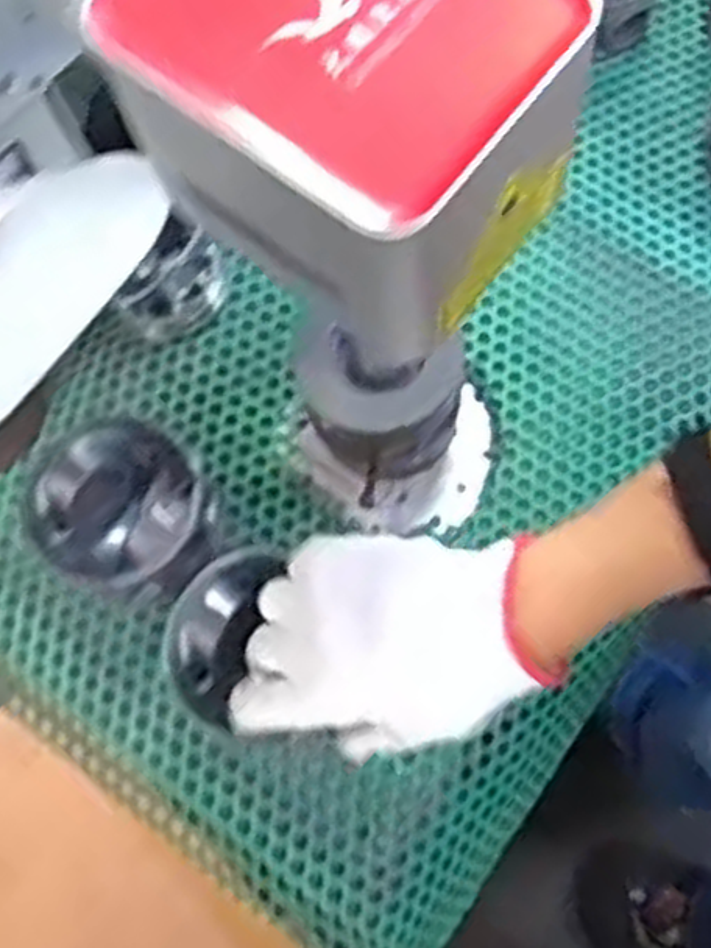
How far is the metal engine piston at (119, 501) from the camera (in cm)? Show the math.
Endpoints: (22, 512), (214, 512)
Real span ≈ 10.4 cm
Span in the image = 214 - 22 = 192 px
Focal length ≈ 1170 px
Distance from the camera = focal length * real span / span in the image = 1170 * 10.4 / 192 = 63.4 cm
